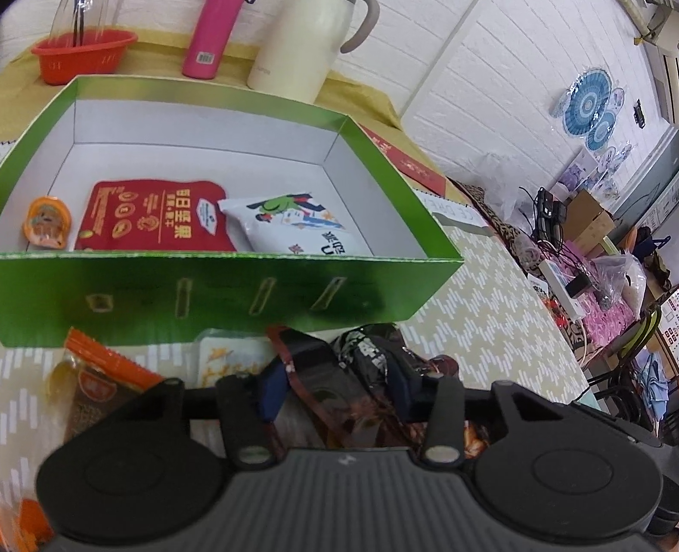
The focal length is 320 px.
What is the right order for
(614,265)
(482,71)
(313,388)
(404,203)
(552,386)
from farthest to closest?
1. (614,265)
2. (482,71)
3. (552,386)
4. (404,203)
5. (313,388)

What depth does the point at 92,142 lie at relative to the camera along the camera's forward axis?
0.21 m

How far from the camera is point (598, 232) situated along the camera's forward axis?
1.14 m

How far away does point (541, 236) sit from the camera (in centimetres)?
91.6

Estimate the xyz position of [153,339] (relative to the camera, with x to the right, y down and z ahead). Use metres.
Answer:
(-0.094, 0.031, 0.140)

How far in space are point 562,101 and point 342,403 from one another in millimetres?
1155

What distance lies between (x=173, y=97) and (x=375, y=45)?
500 mm

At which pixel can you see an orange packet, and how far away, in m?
(103,376), 0.105 m

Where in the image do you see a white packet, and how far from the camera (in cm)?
[297,229], 21.2 cm

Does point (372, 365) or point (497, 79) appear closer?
point (372, 365)

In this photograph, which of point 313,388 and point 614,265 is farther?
point 614,265

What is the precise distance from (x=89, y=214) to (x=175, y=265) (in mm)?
121

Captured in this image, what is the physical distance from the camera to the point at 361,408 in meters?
0.14

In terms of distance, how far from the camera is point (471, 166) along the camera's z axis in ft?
2.95

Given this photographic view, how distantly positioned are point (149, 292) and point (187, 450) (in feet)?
0.25

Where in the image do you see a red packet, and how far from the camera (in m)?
(155, 216), 0.175 m

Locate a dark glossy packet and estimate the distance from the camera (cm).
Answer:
[366,354], 14.9 cm

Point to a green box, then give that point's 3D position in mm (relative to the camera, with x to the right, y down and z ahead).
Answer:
(228, 294), at (-48, 8, 133)

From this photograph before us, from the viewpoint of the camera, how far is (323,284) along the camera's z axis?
6.11 inches

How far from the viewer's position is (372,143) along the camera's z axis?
0.904 ft

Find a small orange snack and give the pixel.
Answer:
[46, 221]

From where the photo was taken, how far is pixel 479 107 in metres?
0.72

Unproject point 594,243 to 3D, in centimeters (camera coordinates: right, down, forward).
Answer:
(124.7, -17.0, 120.0)
